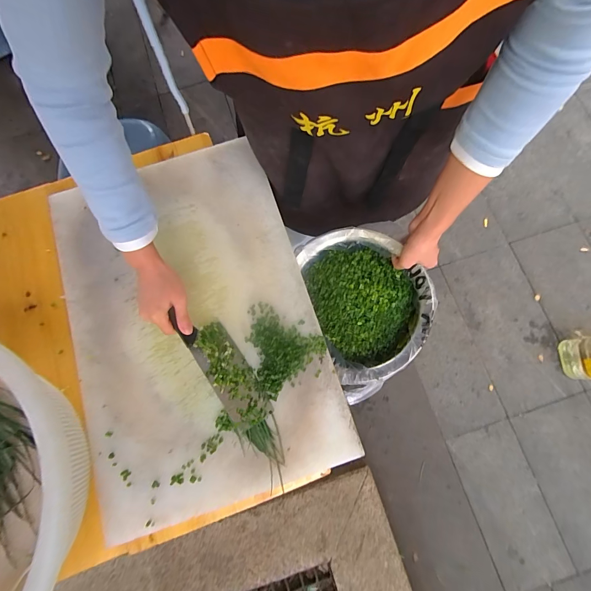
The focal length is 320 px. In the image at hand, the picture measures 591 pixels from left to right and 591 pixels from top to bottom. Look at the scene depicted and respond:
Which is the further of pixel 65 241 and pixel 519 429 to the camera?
pixel 519 429

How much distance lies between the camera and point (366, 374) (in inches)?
21.44

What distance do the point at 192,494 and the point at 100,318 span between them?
0.31 meters

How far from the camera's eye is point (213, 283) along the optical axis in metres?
0.55

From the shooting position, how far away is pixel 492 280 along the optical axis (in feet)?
4.01

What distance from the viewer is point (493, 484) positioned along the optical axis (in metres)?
1.06

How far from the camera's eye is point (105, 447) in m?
0.49

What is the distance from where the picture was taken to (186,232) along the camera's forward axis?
0.57 meters

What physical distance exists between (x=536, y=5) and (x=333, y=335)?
0.47 m

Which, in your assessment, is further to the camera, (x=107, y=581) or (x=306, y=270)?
(x=107, y=581)

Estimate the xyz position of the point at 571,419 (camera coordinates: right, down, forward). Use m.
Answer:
(0.934, 0.420, 1.088)

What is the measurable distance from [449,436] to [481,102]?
1.09 metres

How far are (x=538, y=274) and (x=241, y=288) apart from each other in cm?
121.4

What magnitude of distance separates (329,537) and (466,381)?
2.225ft

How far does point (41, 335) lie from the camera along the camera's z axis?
1.827 ft

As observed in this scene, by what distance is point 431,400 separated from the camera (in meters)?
1.14

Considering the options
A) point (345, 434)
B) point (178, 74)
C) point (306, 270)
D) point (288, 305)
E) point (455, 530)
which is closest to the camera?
point (345, 434)

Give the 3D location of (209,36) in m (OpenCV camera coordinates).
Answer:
(-0.063, -0.192, 0.238)

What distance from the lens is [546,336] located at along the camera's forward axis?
45.71 inches

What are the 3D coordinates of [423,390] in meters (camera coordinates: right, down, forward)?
(0.455, 0.339, 1.148)

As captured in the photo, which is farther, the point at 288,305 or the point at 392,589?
the point at 392,589

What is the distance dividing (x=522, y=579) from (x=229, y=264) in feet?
4.30

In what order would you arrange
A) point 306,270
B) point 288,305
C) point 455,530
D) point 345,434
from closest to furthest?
1. point 345,434
2. point 288,305
3. point 306,270
4. point 455,530
